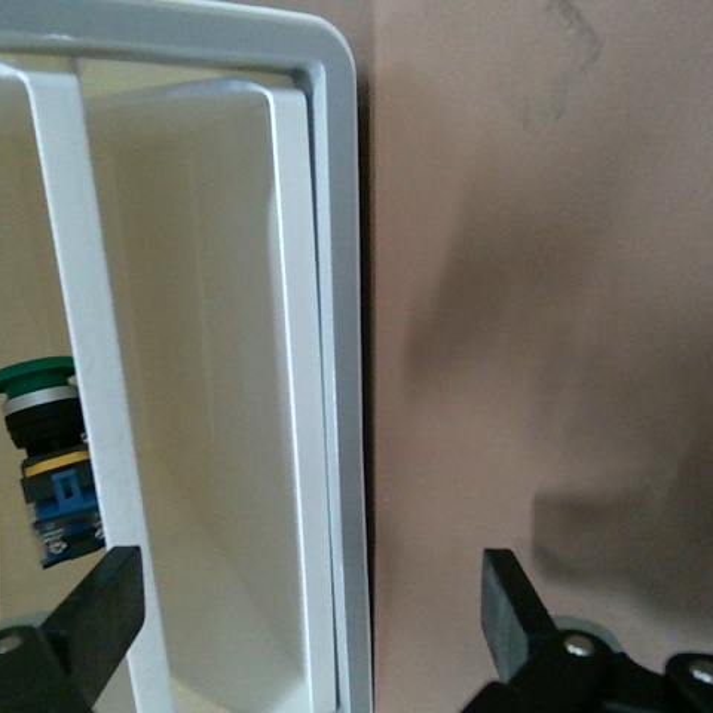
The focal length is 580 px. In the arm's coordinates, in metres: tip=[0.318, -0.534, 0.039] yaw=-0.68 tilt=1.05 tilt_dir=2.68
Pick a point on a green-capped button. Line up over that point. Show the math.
Green-capped button: pixel (34, 444)
Going straight down, the gripper lands at: (446, 530)
Offset right in the image ≈ -0.100 m
Offset up in the image ≈ 0.021 m
Image right, in the arm's axes = (cos(yaw), sin(yaw)) = (cos(-0.68), sin(-0.68)) = (0.778, -0.629)
Image up, in the arm's axes = (-sin(yaw), cos(yaw)) = (0.629, 0.778)
Move = offset right × image right + offset up × image up = -0.100 × (0.778, -0.629) + 0.021 × (0.629, 0.778) = (-0.065, 0.079) m
New position = tip + move = (0.318, -0.534) + (-0.065, 0.079) = (0.253, -0.455) m
Distance to move = √((-0.065)² + 0.079²) = 0.102 m
Lined up before moving (within 0.02 m)? 0.102 ≥ 0.02, so no
